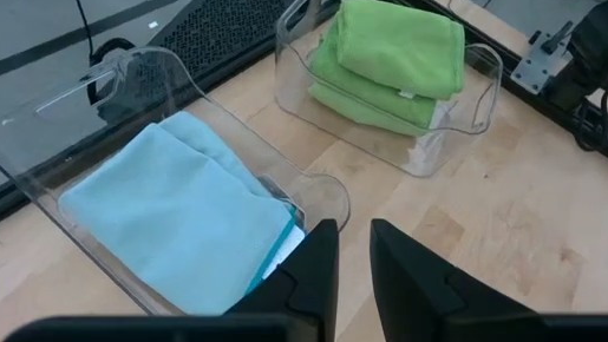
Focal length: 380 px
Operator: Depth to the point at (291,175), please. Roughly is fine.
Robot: 444 mm
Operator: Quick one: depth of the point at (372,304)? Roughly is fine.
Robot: 378 mm
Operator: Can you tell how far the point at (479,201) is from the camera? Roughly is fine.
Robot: 474 mm
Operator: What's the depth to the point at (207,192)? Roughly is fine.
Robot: 347 mm
